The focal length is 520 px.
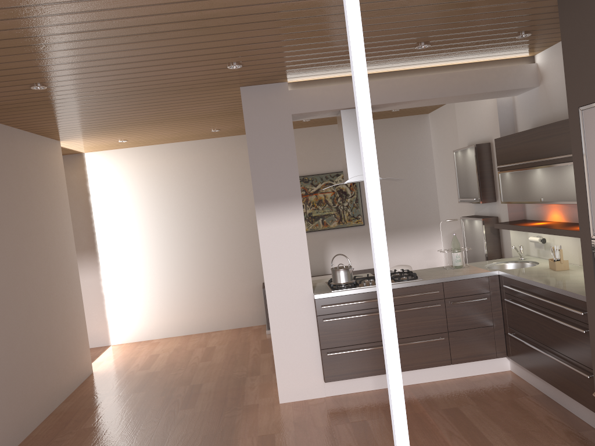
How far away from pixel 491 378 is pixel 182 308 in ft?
14.3

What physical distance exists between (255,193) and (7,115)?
2.16 metres

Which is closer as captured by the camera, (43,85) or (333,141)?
(43,85)

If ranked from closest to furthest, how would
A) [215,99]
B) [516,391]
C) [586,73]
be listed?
[586,73], [516,391], [215,99]

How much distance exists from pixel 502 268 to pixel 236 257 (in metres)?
3.71

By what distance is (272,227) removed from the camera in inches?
171

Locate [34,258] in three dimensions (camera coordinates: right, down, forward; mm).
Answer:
(-2499, 340, 4897)

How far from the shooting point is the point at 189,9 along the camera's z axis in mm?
2504

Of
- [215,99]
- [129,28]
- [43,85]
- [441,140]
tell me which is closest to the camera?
[129,28]

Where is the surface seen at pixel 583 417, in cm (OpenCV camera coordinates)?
(193, 132, 348)

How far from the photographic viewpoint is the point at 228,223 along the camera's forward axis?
725 centimetres

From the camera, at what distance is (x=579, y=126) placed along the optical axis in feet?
9.80

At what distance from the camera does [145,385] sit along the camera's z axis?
17.4 feet

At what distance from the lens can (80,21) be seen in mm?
2498

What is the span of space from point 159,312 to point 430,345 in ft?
13.8

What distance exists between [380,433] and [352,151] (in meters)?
2.25

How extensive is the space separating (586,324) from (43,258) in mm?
4710

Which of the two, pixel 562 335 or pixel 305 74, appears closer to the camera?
pixel 562 335

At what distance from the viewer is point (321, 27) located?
3.01 metres

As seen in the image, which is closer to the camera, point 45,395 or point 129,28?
point 129,28

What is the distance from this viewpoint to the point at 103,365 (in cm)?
625

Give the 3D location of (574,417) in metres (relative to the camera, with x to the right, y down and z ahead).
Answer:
(1.90, 1.34, 3.54)

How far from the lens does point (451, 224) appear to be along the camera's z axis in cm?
700
